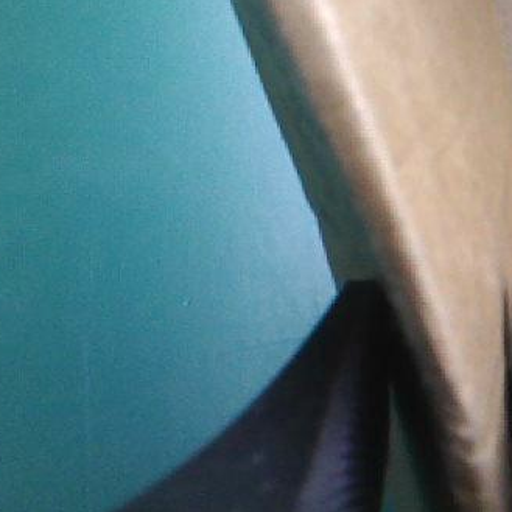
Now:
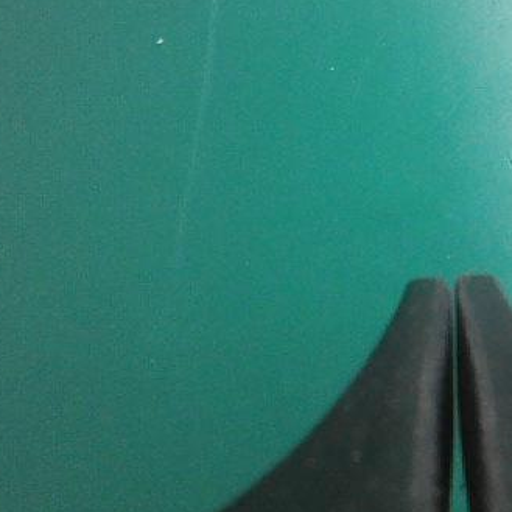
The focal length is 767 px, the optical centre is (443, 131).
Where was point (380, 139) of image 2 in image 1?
out of view
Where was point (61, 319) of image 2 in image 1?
out of view
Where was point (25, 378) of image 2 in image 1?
out of view
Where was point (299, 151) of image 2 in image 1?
out of view
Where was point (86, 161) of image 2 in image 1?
out of view
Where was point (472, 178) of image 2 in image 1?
out of view
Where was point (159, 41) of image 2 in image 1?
out of view
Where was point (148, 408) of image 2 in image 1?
out of view
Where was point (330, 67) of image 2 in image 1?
out of view
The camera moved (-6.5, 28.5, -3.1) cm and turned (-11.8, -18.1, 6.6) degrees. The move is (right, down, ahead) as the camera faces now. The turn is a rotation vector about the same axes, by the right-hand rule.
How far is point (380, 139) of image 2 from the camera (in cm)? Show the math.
Same point in image 1: out of view, so can't triangulate
Depth by eye ≈ 31.5 cm
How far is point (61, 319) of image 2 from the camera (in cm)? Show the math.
Same point in image 1: out of view, so can't triangulate
Depth by eye ≈ 32.5 cm
